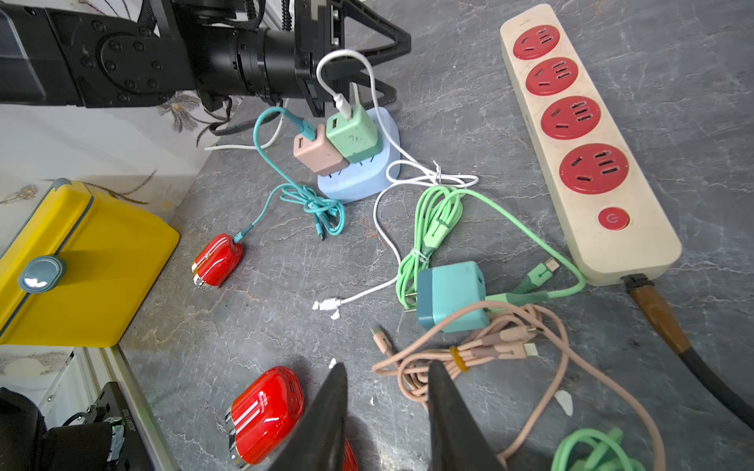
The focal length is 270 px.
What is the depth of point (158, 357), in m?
0.39
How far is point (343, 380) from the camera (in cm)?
8.7
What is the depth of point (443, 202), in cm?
22.9
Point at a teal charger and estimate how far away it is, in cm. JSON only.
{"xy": [451, 295], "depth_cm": 18.2}
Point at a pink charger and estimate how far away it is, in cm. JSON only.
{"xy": [318, 151], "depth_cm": 27.0}
